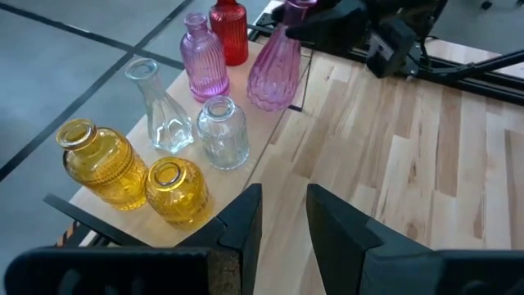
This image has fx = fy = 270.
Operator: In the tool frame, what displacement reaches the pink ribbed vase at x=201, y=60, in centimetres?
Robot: left by 9.6 centimetres, up by 4.7 centimetres and forward by 28.8 centimetres
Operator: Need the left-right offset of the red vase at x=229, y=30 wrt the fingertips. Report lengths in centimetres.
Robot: left by 6.6 centimetres
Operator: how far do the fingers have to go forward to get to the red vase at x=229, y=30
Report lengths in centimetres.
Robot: 36.7 centimetres
